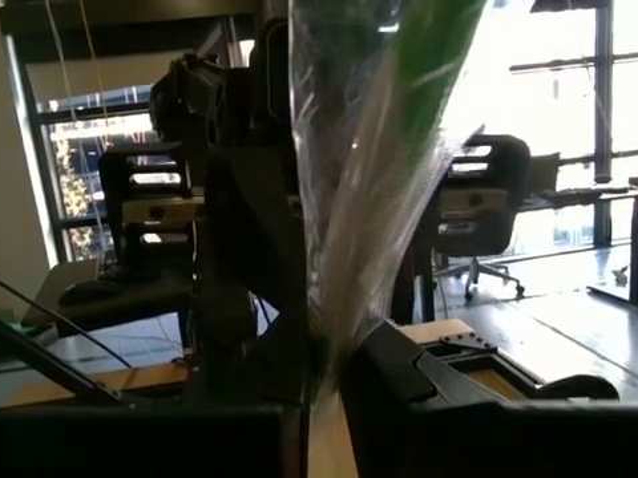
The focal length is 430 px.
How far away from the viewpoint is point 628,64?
358.9 cm

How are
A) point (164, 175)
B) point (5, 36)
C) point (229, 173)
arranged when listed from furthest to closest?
point (5, 36), point (164, 175), point (229, 173)

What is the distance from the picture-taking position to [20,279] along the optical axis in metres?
3.08

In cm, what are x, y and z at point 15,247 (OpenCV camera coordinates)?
(-227.5, 6.5, 304.1)

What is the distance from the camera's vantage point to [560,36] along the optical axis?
352.3 centimetres

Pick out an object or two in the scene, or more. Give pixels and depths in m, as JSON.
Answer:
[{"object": "wrapped toothbrush", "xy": [338, 312], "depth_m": 0.086}]

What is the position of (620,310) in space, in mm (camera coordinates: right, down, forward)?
(1808, 430, 2723)

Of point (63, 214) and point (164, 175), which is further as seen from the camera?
point (63, 214)

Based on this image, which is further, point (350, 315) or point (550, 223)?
point (550, 223)

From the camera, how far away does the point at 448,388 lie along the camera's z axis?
63mm

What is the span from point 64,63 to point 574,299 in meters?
3.94

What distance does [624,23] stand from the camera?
11.610ft

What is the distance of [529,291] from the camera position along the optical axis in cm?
318.4

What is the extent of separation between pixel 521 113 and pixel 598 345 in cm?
201.0

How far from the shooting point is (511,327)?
2616 millimetres

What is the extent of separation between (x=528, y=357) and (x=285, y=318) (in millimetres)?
2480

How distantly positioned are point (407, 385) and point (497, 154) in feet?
0.54

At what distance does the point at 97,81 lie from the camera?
307.9 centimetres
